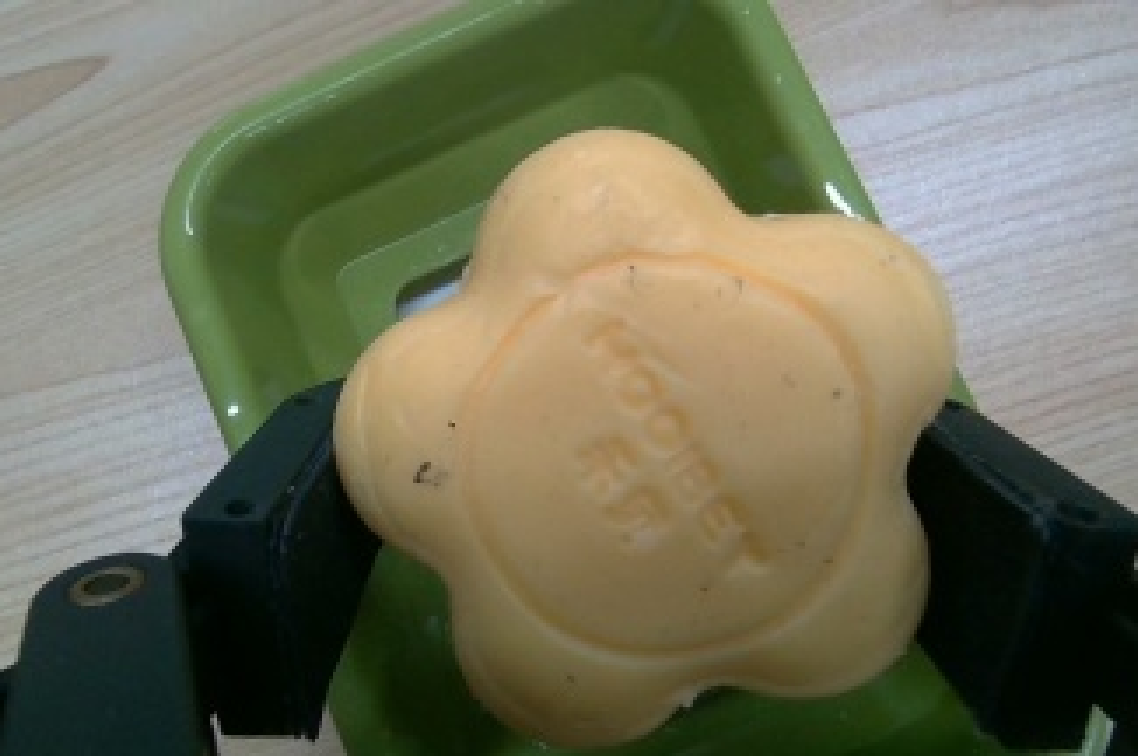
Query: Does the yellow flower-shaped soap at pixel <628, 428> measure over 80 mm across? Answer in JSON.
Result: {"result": false}
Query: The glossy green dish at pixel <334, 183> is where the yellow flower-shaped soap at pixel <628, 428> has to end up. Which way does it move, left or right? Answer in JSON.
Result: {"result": "left"}
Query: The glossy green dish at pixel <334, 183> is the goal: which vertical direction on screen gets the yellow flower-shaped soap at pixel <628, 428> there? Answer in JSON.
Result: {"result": "up"}
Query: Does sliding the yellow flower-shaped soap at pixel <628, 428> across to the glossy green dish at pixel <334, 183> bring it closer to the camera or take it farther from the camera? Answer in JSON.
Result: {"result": "farther"}
